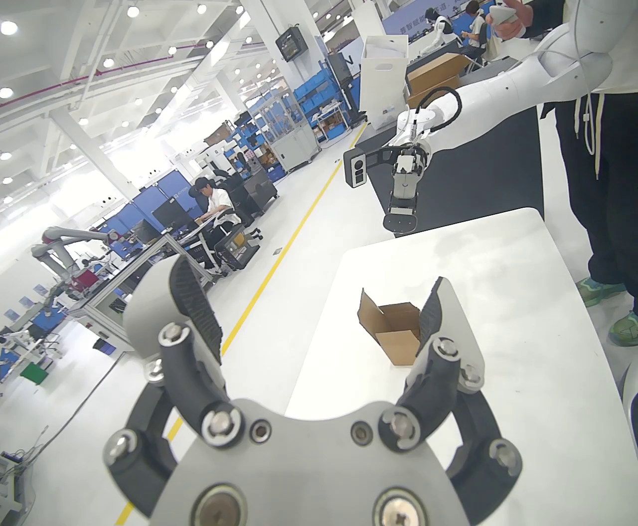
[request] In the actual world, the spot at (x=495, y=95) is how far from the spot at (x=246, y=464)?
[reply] 0.642 meters
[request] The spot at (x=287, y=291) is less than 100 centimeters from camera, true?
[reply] no
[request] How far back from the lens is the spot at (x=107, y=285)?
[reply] 2.388 meters
